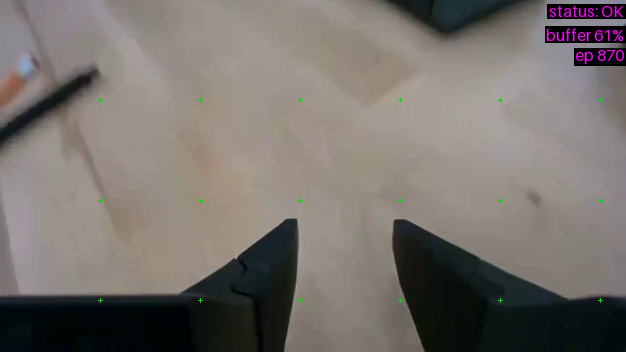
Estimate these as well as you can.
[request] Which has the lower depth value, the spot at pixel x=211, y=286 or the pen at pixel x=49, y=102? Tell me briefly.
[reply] The spot at pixel x=211, y=286 is in front.
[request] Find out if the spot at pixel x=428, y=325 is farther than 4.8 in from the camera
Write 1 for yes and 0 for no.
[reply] 0
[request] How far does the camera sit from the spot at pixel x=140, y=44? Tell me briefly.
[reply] The depth is 9.9 in.
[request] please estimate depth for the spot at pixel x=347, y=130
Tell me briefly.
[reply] About 6.9 in.
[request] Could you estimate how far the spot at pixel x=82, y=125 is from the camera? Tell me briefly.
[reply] 7.8 in from the camera.
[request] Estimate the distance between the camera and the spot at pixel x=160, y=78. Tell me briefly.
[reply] Roughly 8.7 in.
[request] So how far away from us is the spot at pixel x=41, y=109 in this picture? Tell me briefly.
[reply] 8.2 in or so.
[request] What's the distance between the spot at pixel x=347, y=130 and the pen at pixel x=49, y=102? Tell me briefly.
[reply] Just about 8.0 in.
